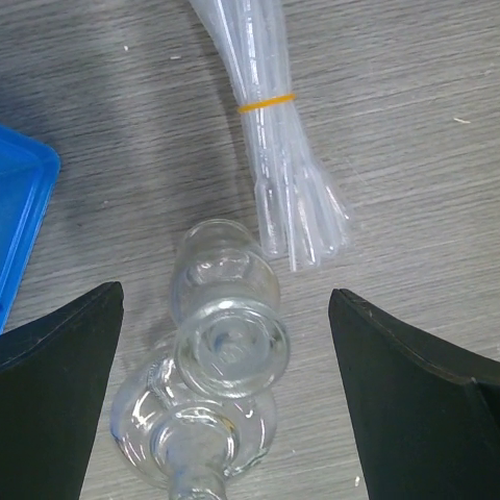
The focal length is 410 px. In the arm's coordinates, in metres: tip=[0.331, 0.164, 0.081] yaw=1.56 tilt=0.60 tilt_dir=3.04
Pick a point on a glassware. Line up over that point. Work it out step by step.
Glassware: at (233, 343)
Going straight down, the gripper lands at: (224, 298)
Gap right in the picture ~ 0.003 m
Gap up in the picture ~ -0.006 m
Picture right, in the arm's axes = (cos(yaw), sin(yaw)) = (cos(1.56), sin(1.56)) = (0.011, 1.000)
Picture up, in the arm's axes = (-sin(yaw), cos(yaw)) = (-1.000, 0.011)
Move = gap right * picture right + gap up * picture up = 0.003 * (0.011, 1.000) + (-0.006) * (-1.000, 0.011) = (0.006, 0.003) m
Goal = tip + move = (0.331, 0.164) + (0.006, 0.003) = (0.337, 0.167) m
Length of the move = sqrt(0.006**2 + 0.003**2) = 0.007 m
Lined up before the move (within 0.02 m)? 0.007 < 0.02, so yes
